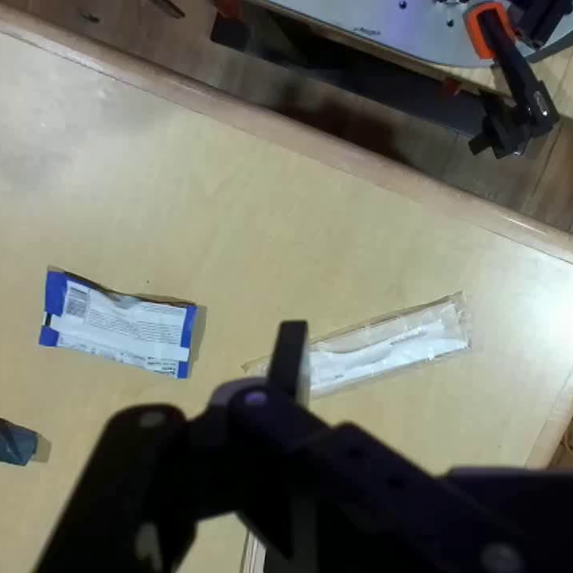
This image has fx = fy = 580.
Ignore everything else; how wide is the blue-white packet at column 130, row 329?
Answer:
about 2.4 in
